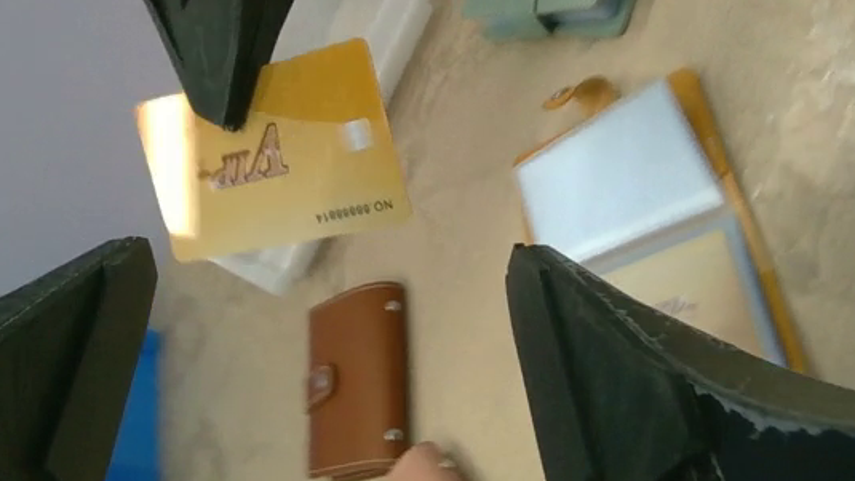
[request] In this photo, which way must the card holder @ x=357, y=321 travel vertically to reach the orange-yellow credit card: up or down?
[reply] up
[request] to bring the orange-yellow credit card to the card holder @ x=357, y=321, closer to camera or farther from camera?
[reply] farther
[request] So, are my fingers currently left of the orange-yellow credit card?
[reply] no
